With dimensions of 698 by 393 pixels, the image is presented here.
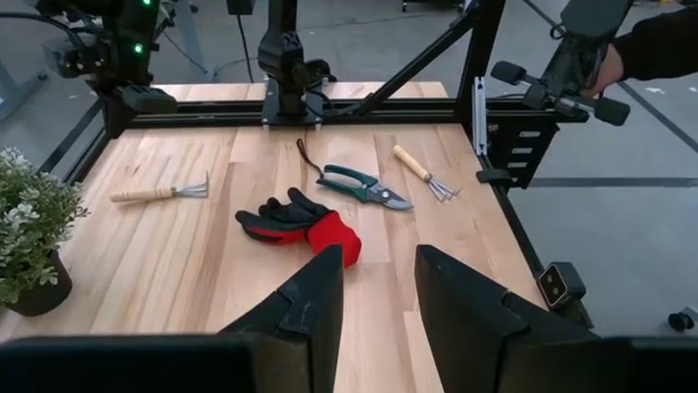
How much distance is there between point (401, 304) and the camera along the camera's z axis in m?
0.50

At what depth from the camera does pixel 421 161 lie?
0.72 meters

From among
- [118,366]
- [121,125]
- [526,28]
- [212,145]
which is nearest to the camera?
[118,366]

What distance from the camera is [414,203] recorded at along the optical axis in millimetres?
637

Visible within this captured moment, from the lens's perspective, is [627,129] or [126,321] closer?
[126,321]

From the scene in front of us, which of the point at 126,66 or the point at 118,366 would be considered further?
the point at 126,66

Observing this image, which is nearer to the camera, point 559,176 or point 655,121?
point 559,176

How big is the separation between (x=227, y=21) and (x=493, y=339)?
3.98m

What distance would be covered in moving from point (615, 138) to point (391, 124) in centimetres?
216.6

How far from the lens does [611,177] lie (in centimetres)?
202.9

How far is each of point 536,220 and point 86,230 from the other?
1773mm

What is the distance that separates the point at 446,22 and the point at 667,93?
1915mm

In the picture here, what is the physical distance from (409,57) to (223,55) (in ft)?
4.93

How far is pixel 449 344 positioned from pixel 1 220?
18.09 inches

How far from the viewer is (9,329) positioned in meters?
0.46

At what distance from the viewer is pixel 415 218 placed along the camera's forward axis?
610 millimetres

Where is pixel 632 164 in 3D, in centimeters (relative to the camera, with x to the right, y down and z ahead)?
(161.2, -18.5, 212.3)

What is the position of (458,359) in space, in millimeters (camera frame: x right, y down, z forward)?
(22, 33, 76)

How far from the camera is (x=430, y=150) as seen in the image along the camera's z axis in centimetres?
74.5

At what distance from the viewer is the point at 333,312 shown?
85 mm

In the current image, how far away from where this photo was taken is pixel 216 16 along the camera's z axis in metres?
3.55

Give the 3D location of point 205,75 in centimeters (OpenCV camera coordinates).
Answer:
(-103.5, -87.1, 270.3)

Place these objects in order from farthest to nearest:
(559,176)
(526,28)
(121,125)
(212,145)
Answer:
1. (526,28)
2. (559,176)
3. (212,145)
4. (121,125)
